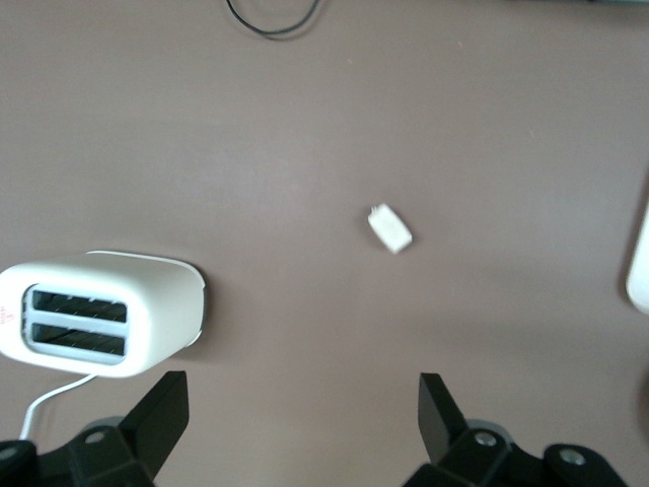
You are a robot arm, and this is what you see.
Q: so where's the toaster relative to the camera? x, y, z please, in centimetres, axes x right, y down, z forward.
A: (-28.8, 8.6, 49.8)
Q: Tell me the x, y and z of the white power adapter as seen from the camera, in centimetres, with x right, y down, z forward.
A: (8.9, -2.7, 55.5)
